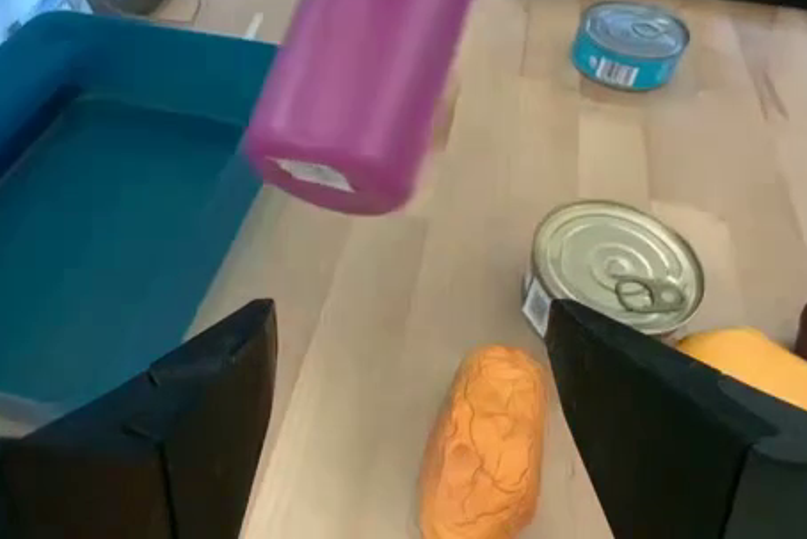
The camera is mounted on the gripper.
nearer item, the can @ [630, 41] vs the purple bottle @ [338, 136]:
the purple bottle
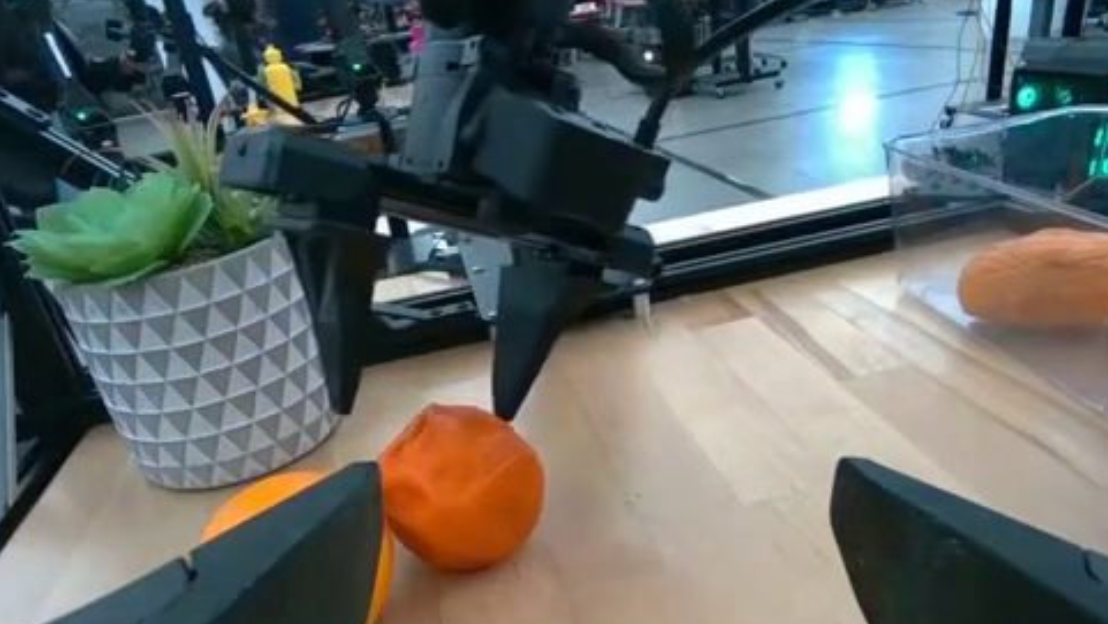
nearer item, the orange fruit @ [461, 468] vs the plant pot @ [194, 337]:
the orange fruit
